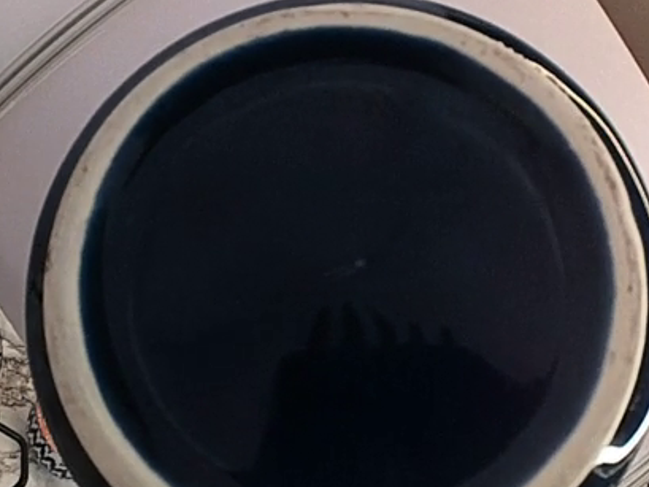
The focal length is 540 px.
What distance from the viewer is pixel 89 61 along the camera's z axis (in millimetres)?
652

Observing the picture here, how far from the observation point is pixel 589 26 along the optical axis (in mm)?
664

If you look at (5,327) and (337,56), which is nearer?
(337,56)

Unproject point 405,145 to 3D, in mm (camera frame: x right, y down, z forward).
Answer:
(12, -15, 79)

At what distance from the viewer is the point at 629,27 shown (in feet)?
5.767

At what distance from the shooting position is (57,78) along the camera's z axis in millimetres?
653

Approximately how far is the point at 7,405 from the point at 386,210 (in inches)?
23.61

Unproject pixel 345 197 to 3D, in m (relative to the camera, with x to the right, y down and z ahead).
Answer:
(0.003, -0.007, 0.080)

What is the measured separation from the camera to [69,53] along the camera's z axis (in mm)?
647

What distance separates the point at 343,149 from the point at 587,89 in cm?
71.9

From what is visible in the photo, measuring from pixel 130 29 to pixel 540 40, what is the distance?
1.801 ft

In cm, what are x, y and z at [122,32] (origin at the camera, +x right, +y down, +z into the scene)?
(-26.9, -28.7, 65.2)

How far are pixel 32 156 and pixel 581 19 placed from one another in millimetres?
784

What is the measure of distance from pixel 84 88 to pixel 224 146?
0.681 m

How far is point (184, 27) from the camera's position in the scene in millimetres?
653

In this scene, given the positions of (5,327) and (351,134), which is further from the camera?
(5,327)

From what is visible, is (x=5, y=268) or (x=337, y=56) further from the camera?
(x=5, y=268)

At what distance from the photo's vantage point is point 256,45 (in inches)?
2.91

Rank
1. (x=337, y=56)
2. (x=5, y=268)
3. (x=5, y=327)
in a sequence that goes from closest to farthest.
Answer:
(x=337, y=56) < (x=5, y=327) < (x=5, y=268)

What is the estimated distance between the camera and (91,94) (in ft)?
2.147

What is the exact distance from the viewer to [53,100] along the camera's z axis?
0.654 m

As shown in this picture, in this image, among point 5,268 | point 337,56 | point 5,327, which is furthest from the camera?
point 5,268

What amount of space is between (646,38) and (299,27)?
7.170 ft
